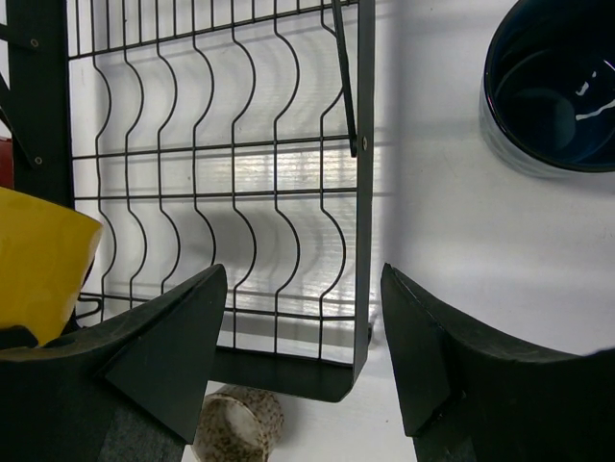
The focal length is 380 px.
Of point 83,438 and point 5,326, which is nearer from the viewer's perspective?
point 83,438

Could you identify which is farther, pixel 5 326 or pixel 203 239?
pixel 203 239

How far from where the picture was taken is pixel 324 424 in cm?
30.3

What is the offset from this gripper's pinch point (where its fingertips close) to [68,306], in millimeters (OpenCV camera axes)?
(-130, 24, 57)

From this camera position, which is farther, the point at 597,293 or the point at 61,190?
the point at 61,190

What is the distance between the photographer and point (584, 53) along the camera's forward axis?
0.724 ft

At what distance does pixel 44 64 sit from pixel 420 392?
382 millimetres

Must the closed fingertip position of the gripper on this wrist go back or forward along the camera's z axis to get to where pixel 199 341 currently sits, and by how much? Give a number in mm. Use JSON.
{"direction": "back", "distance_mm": 33}

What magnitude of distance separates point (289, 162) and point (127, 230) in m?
0.179

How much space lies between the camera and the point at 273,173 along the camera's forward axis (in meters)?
0.304

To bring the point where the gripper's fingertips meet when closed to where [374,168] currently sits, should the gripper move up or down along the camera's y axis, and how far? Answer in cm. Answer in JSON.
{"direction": "up", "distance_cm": 6.2}

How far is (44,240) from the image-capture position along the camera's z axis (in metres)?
0.190

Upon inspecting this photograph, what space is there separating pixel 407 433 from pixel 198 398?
63 millimetres

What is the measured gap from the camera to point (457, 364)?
67 millimetres

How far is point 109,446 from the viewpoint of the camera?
0.233 feet

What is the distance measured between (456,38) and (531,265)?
0.519 ft

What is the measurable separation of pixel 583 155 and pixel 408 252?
12.3 cm

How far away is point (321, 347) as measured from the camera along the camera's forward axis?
0.299 metres

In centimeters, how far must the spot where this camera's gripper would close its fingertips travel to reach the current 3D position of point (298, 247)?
15.1

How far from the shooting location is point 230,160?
1.038ft

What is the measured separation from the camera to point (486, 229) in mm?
253

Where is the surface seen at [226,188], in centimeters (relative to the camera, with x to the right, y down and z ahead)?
(-7.5, -3.4, 32.0)

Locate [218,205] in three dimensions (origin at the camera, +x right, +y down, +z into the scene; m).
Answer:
(-0.083, -0.020, 0.323)

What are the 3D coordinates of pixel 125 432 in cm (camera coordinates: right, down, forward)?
(-3.7, 4.0, 7.4)

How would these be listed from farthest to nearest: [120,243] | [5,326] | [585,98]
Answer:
[120,243] → [585,98] → [5,326]

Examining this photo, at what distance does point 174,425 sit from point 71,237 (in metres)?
0.148

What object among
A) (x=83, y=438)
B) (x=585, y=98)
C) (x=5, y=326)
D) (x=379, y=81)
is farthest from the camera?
(x=379, y=81)
